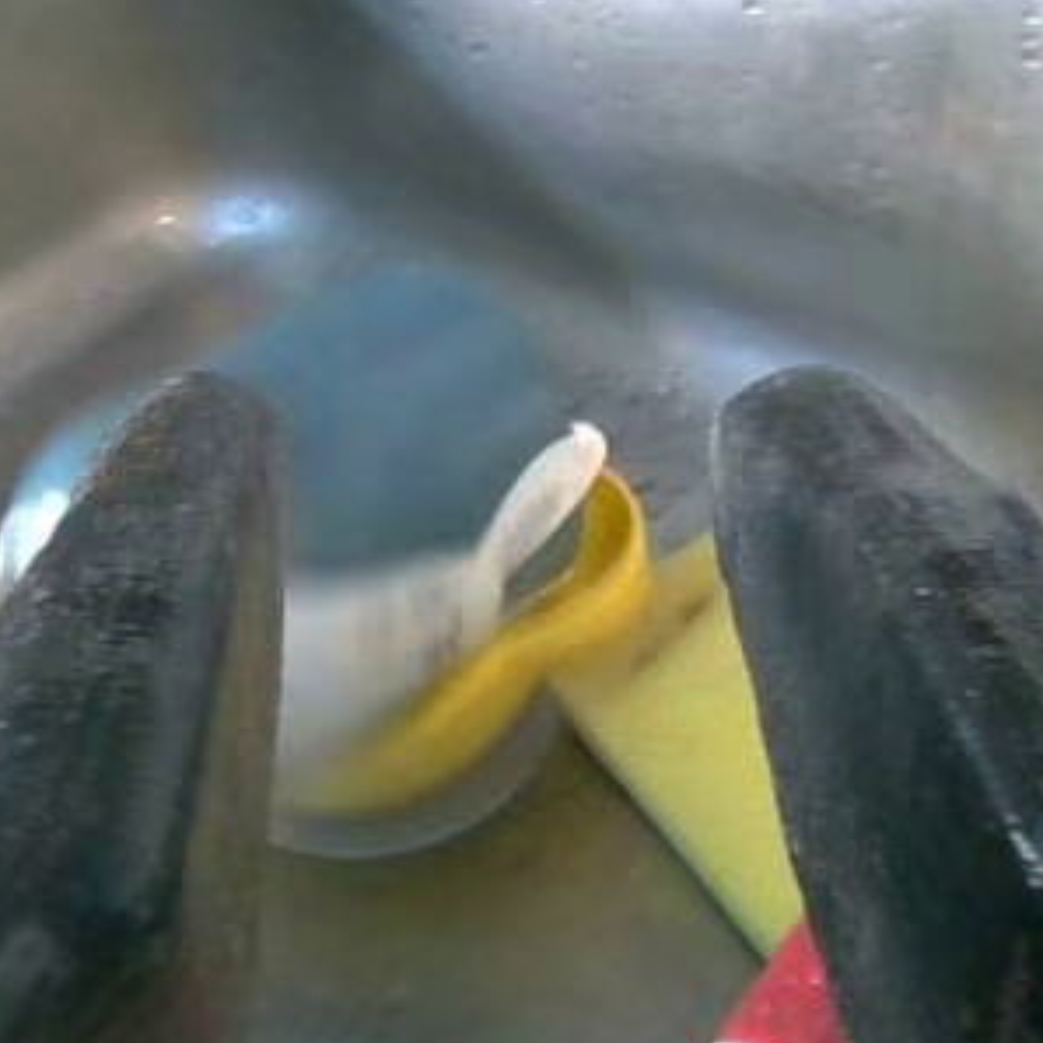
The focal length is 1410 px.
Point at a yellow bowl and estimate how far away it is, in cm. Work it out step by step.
Pixel: (589, 610)
Edge pixels: (370, 811), (645, 527)
Size in pixels = √((645 - 370)² + (811 - 527)²) = 395 px
Physical size ≈ 8.6 cm
Distance from the camera = focal length × physical size / size in pixels = 1410 × 8.6 / 395 = 30.7 cm
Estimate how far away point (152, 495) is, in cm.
8.0
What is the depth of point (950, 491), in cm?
7.8
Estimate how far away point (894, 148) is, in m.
0.302
